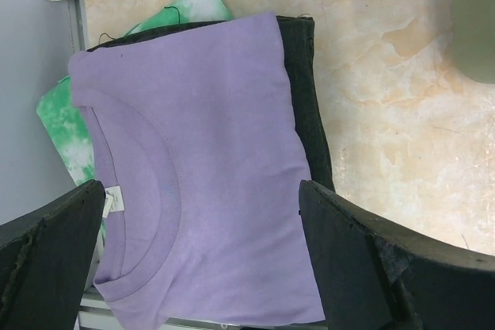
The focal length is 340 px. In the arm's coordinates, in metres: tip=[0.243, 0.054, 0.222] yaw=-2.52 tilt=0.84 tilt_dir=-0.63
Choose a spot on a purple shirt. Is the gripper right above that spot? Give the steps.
Purple shirt: at (198, 108)
Going straight down, the gripper lands at: (254, 150)
Gap right in the picture ~ -0.048 m
Gap up in the picture ~ 0.033 m
Picture right, in the arm's axes = (cos(yaw), sin(yaw)) = (cos(-2.52), sin(-2.52)) = (-0.813, -0.582)
Picture up, in the arm's axes = (-sin(yaw), cos(yaw)) = (0.582, -0.813)
Move = gap right * picture right + gap up * picture up = -0.048 * (-0.813, -0.582) + 0.033 * (0.582, -0.813) = (0.058, 0.001) m
New position = tip + move = (0.243, 0.054) + (0.058, 0.001) = (0.301, 0.055) m
Distance to move = sqrt(0.058**2 + 0.001**2) = 0.058 m
Lined up (within 0.02 m)? 0.058 >= 0.02, so no
